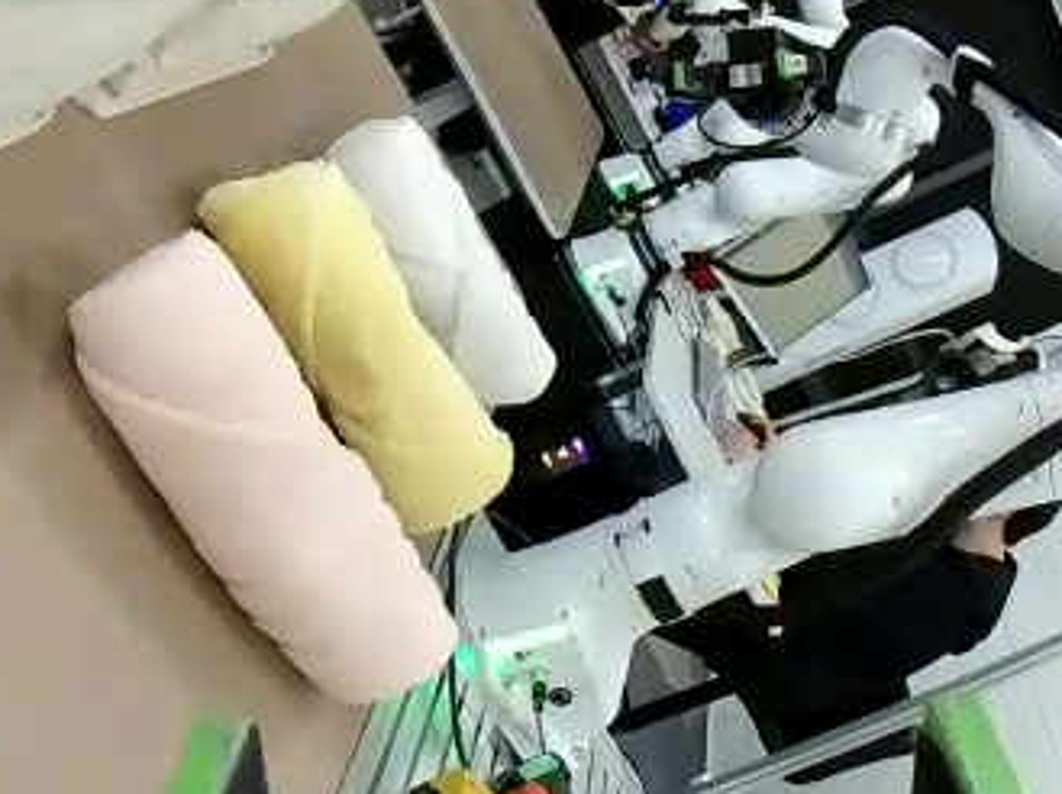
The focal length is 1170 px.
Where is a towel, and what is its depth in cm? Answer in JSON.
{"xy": [185, 369], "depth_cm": 43.5}
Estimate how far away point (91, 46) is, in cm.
38.5
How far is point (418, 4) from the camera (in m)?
1.99
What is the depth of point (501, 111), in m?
1.97
